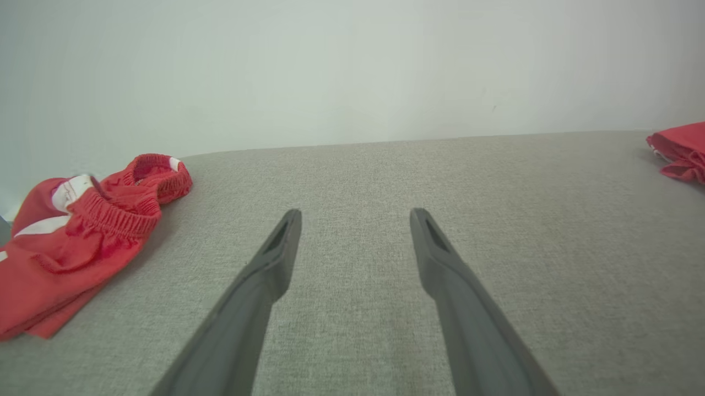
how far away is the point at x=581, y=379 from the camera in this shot 0.126 m
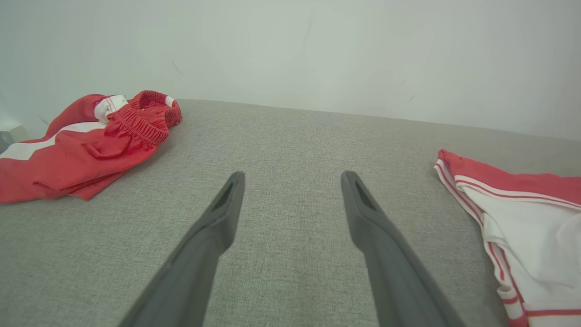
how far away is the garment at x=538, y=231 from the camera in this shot 0.196 m
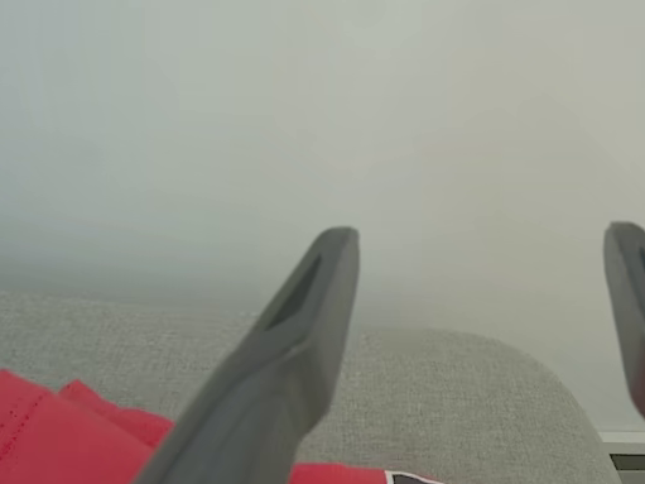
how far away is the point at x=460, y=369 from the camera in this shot 0.347 m
